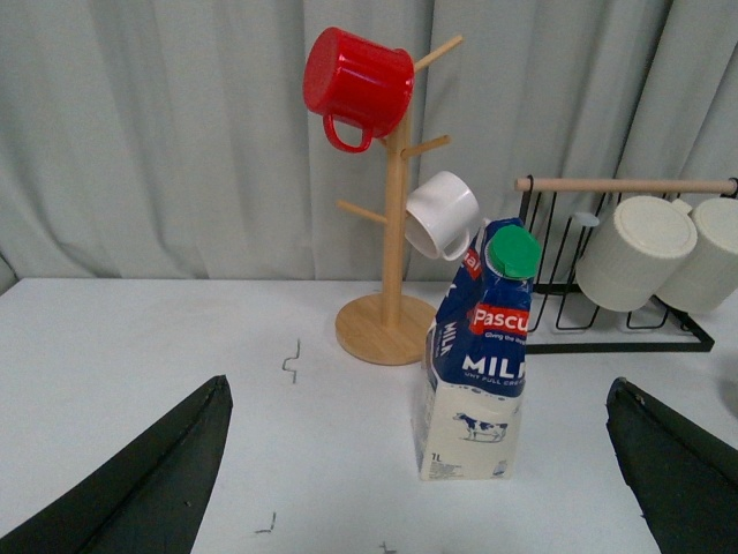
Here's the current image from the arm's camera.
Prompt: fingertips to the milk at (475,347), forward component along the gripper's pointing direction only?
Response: 15.3 centimetres

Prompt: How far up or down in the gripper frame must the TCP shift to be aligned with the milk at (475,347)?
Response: down: 11.0 centimetres

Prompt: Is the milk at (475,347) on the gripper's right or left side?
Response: right

